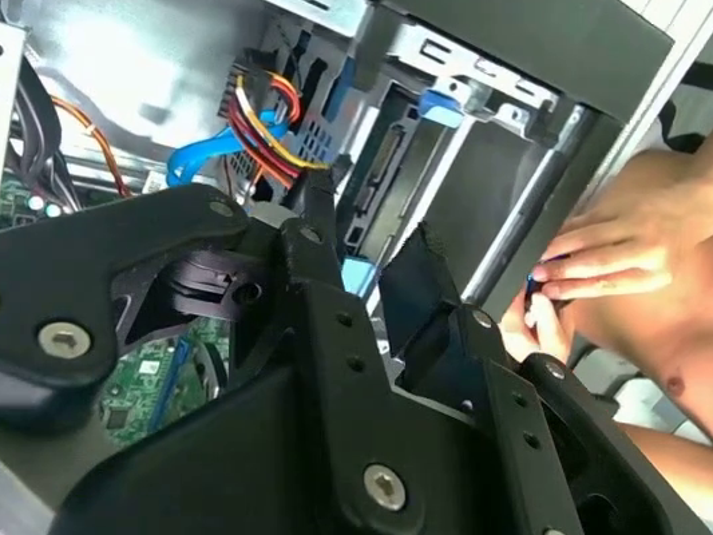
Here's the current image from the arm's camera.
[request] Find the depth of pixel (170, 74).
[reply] Around 297 millimetres.
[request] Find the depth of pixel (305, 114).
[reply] Around 248 millimetres.
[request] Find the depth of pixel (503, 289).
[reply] Around 254 millimetres.
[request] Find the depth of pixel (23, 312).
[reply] Around 64 millimetres.
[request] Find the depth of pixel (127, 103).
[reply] Around 296 millimetres.
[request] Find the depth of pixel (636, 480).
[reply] Around 93 millimetres.
